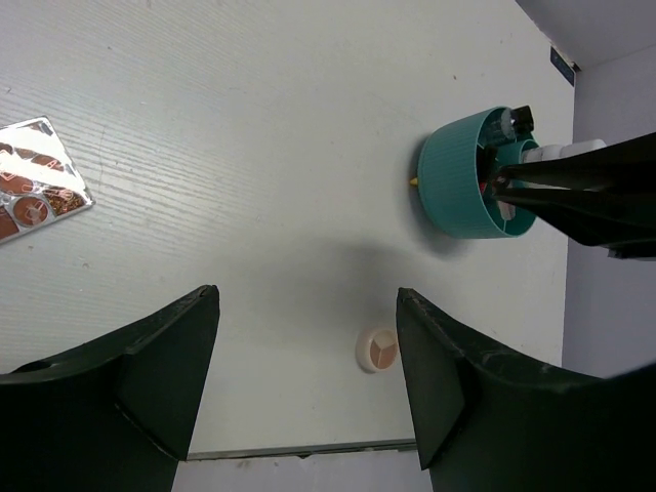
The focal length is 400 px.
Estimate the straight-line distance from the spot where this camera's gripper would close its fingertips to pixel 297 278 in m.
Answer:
0.24

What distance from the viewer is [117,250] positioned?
296 mm

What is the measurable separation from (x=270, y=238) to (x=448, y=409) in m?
0.30

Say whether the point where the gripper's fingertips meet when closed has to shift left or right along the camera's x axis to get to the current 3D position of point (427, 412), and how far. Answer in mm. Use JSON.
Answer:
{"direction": "right", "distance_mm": 33}

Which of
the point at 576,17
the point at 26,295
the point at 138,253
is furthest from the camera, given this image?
the point at 576,17

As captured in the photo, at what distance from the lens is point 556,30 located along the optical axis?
0.76 metres

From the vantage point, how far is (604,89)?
2.665 ft

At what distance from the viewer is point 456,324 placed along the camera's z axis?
0.10 meters

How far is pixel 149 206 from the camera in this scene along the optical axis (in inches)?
12.23

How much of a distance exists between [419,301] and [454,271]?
17.32 inches

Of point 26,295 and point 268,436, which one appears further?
point 268,436

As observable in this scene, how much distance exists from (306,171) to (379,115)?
131mm

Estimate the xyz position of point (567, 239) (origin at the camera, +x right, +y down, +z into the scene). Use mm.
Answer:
(469, -20, 757)

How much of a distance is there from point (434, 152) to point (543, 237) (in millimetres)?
364

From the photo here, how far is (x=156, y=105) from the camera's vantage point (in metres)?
0.32

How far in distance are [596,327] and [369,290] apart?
21.36 inches

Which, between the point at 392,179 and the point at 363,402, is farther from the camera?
the point at 392,179

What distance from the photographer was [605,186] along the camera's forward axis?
0.25 m

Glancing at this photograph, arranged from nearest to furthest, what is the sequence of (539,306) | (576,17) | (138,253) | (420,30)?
(138,253) < (420,30) < (539,306) < (576,17)

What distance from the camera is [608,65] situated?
81.8 cm

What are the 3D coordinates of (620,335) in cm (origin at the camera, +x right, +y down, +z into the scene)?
(52.9, 15.1, 70.1)

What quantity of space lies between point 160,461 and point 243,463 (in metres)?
0.28

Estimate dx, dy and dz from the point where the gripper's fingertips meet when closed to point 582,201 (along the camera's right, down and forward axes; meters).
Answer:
(0.167, -0.047, 0.097)

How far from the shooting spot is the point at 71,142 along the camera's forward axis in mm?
281

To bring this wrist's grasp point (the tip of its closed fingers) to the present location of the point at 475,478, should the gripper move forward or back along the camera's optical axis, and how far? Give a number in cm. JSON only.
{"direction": "back", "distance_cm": 7.3}

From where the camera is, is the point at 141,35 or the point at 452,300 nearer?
the point at 141,35

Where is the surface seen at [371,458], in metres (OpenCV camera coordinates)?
(0.055, 0.226, 0.432)
